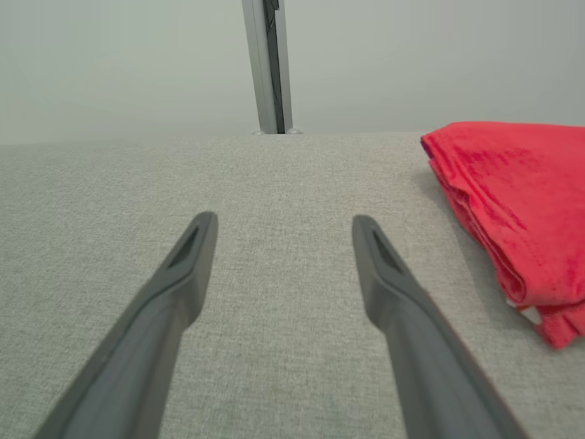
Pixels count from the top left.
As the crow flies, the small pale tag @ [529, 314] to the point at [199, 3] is 0.669 meters.
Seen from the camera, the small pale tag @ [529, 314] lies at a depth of 0.178 meters.
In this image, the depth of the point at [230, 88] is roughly 0.684 meters.
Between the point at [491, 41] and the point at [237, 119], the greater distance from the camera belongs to the point at [237, 119].
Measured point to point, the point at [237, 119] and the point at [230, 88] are 0.065 meters apart.
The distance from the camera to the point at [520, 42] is 0.576 meters.
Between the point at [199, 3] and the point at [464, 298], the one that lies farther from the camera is the point at [199, 3].
